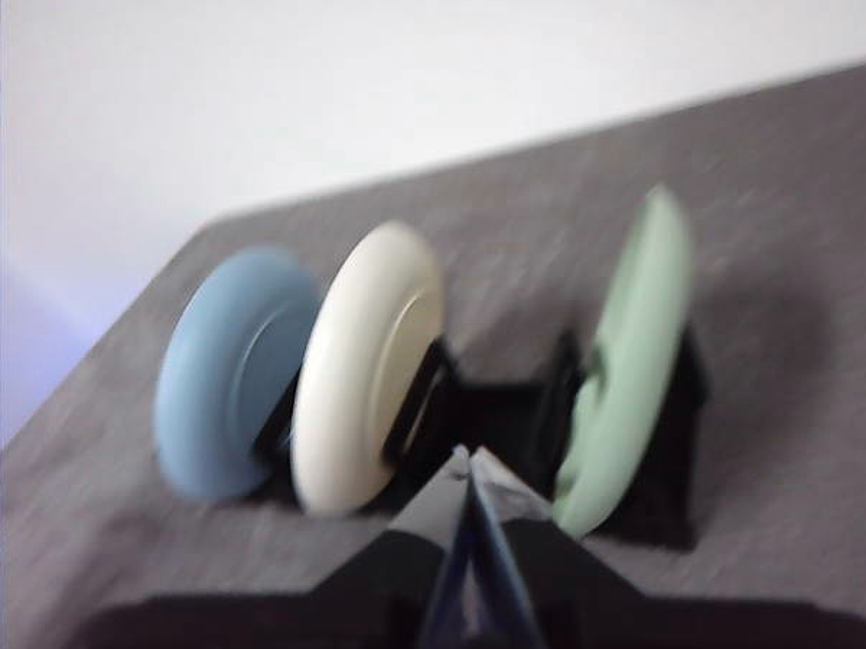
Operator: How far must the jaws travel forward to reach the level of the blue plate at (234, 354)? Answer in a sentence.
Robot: To be level with the blue plate, the gripper must still advance 0.288 m.
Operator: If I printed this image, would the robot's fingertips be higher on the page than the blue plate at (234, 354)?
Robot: No.
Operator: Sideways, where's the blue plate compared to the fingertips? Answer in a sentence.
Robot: The lateral move that lines the hand up with the blue plate is 0.158 m to the left.
